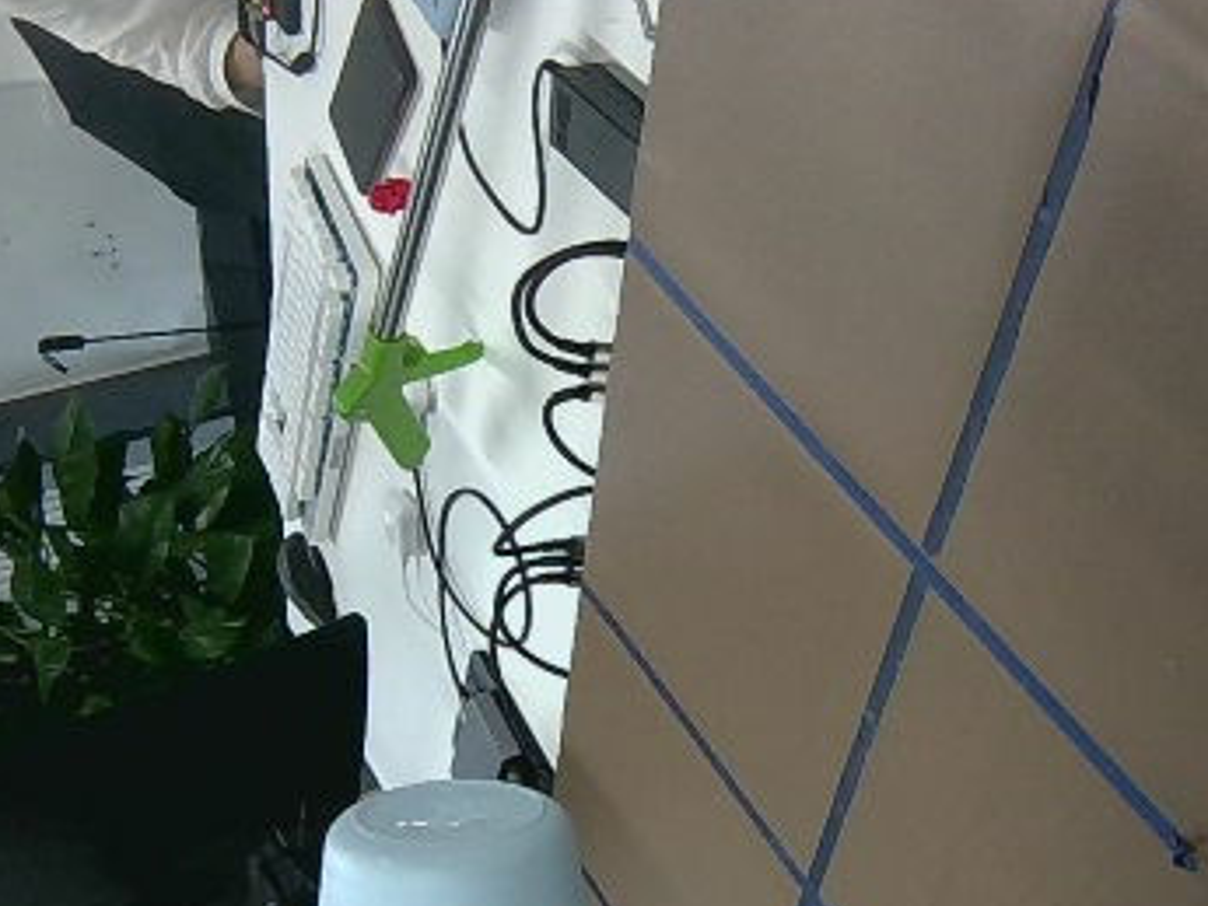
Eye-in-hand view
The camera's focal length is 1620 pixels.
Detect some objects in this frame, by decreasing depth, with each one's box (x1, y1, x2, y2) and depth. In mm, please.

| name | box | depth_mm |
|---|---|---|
| black power adapter | [452, 651, 553, 794] | 1323 |
| white keyboard | [259, 154, 375, 528] | 1304 |
| green plastic part | [336, 336, 483, 472] | 1088 |
| black cable | [417, 472, 592, 686] | 1038 |
| black cable | [511, 238, 627, 378] | 936 |
| black power adapter | [550, 63, 644, 213] | 863 |

